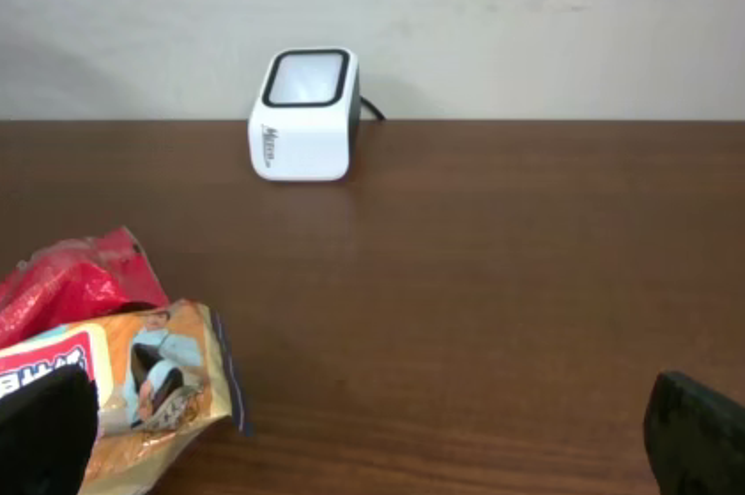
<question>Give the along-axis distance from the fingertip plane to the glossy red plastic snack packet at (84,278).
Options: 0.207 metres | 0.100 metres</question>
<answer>0.207 metres</answer>
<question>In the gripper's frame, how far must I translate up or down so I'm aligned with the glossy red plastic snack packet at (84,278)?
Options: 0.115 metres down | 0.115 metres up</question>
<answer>0.115 metres down</answer>
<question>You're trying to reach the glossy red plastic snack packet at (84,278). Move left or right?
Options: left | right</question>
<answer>left</answer>
